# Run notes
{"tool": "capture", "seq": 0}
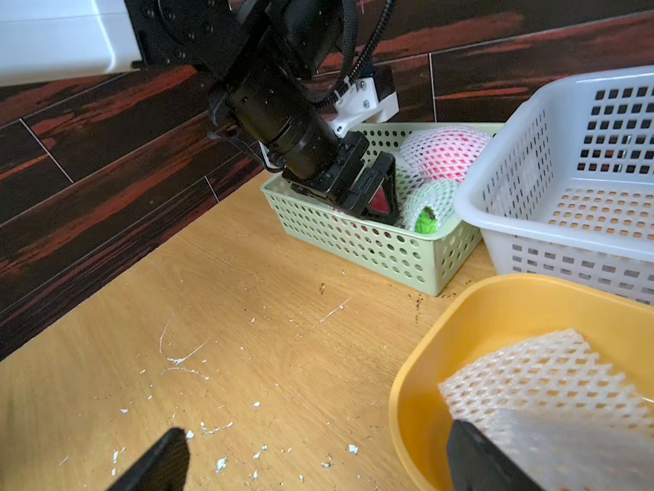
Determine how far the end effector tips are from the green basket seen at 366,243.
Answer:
Distance is 267 millimeters.
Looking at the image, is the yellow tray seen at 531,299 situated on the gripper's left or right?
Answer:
Right, I think.
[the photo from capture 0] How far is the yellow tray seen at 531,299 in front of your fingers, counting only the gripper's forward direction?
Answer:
About 130 millimeters along the axis.
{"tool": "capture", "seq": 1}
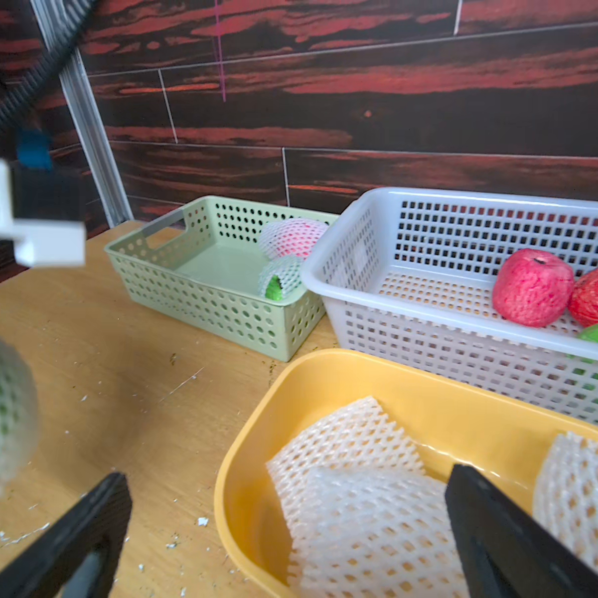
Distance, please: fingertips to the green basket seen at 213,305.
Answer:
About 306 millimeters.
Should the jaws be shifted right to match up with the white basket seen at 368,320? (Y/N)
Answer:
Y
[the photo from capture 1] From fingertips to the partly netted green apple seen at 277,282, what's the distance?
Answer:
About 296 millimeters straight-line.
